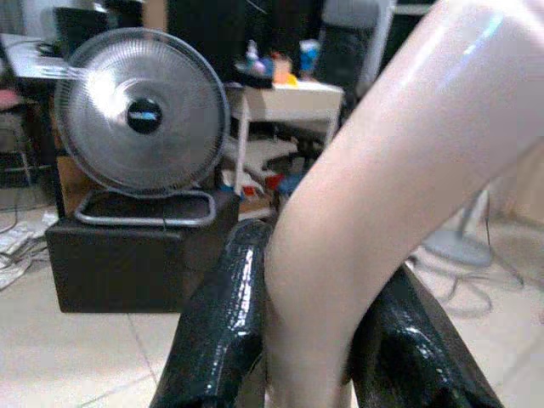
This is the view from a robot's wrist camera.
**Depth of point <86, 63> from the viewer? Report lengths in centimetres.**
86 cm.

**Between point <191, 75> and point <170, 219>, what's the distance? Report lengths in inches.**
16 in.

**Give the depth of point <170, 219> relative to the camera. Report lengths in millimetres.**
953 mm.

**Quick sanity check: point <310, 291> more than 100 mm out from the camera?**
No.

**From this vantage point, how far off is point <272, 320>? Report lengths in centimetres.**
6 cm.

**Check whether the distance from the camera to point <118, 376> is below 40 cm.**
No.

